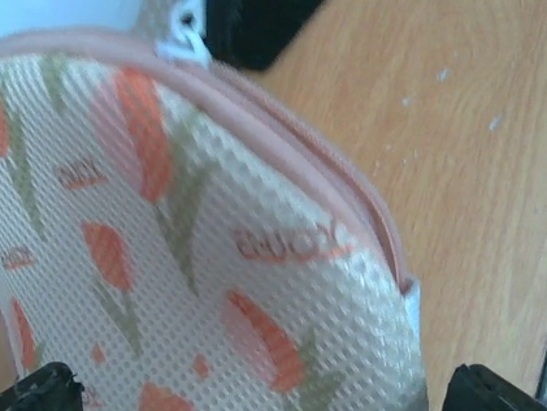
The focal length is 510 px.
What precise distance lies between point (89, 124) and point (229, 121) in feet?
0.110

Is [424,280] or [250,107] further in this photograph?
[424,280]

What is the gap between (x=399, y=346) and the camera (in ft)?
0.303

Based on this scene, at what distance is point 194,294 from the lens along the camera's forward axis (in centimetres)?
11.2

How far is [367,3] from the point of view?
1.175 feet

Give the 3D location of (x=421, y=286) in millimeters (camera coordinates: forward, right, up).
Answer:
(289, 84, -46)

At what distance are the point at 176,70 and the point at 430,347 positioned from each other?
235 millimetres

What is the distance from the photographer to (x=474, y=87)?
323 mm

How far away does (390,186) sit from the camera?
1.022ft

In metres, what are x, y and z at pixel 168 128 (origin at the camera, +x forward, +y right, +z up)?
(0.097, -0.020, 0.015)

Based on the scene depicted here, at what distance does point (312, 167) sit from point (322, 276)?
2.0 cm

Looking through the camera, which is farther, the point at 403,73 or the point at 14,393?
the point at 403,73

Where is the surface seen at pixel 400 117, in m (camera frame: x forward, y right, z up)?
(0.325, 0.081, 0.056)

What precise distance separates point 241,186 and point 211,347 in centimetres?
4.2

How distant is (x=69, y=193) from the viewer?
0.121m

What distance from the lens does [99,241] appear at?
123 mm

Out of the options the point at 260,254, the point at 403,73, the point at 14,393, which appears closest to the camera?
the point at 14,393

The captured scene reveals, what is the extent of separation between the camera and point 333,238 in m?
0.090

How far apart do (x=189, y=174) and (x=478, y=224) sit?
239 mm

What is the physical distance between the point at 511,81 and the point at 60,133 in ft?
0.960

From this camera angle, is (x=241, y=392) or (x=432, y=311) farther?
(x=432, y=311)

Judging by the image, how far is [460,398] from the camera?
0.089 m

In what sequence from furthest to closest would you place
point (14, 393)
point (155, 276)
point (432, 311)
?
point (432, 311) > point (155, 276) > point (14, 393)
